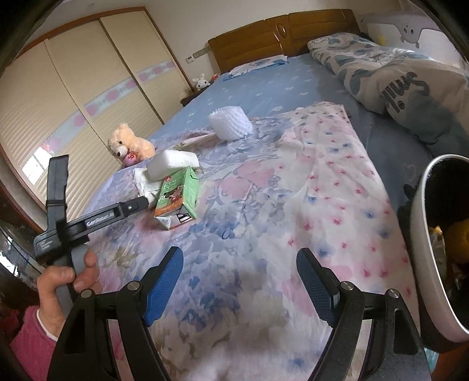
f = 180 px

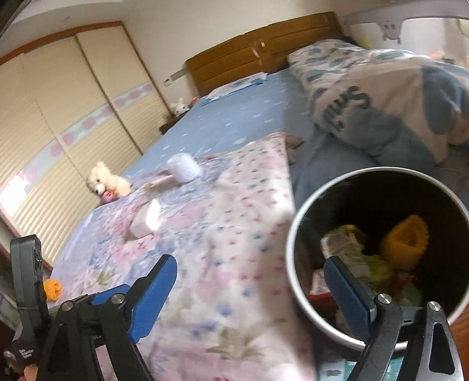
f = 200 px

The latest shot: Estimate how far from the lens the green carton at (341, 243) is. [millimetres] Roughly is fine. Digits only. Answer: 217
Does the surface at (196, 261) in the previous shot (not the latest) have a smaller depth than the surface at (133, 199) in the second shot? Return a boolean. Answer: true
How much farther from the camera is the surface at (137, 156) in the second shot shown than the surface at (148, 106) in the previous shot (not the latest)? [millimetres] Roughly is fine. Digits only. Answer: 404
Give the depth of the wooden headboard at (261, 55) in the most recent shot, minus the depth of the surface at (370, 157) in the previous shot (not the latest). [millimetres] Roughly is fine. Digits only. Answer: 1553
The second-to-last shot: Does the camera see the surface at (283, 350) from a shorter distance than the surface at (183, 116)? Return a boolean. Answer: true
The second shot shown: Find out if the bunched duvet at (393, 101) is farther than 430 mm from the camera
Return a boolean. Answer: false
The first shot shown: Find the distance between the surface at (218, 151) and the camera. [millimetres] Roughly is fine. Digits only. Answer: 317
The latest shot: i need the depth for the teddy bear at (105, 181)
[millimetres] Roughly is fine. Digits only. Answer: 665
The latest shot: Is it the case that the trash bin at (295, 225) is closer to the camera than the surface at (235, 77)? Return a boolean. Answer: true
